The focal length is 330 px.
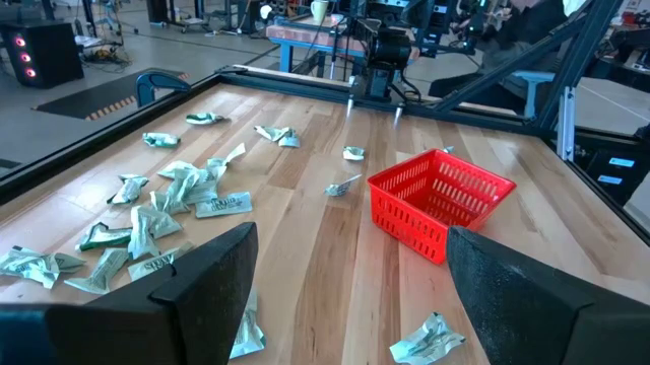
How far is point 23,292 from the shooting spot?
10.05 inches

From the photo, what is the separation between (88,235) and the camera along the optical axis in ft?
1.000

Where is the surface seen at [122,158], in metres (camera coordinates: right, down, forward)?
(-0.275, -0.036, 0.437)

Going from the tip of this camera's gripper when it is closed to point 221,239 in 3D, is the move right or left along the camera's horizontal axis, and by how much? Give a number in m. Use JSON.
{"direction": "left", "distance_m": 0.039}

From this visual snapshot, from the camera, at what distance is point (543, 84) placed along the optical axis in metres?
0.675

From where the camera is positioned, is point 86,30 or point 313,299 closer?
point 313,299

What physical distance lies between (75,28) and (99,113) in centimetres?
209.6

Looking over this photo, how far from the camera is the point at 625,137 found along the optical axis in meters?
0.690

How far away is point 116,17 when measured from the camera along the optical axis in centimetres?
397.1

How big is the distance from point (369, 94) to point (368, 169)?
0.952 ft

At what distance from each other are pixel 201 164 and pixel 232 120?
0.556ft

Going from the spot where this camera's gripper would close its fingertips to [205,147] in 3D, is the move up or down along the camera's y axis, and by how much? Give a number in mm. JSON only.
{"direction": "up", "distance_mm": 76}

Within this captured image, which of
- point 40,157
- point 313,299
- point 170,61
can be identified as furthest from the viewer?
point 170,61

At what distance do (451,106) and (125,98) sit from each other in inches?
107.21

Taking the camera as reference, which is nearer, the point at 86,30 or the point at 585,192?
the point at 585,192

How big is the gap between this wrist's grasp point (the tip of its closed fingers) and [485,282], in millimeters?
40

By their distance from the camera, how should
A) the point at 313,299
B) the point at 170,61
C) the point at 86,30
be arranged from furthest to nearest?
the point at 86,30, the point at 170,61, the point at 313,299

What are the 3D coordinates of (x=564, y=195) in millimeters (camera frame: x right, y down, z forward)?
(362, 15, 498)

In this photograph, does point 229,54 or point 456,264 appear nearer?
point 456,264

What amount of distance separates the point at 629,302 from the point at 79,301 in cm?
32.3

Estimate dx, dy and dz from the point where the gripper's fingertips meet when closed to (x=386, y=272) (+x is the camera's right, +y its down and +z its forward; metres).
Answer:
(0.048, 0.066, 0.212)

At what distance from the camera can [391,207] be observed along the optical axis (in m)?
0.343

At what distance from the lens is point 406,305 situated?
0.290m

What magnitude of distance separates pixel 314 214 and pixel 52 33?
332.8 centimetres

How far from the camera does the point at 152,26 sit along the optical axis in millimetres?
4741

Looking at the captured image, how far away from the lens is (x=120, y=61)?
3.291 metres

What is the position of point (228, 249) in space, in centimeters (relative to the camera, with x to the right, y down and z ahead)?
(-2.5, 1.6, 8.4)
